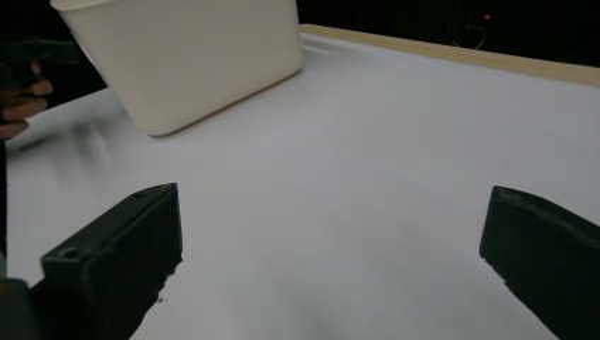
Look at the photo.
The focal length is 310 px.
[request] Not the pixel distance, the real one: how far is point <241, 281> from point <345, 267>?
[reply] 2.7 inches.
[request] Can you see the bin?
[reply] Yep.
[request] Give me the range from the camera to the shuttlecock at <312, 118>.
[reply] Not found.
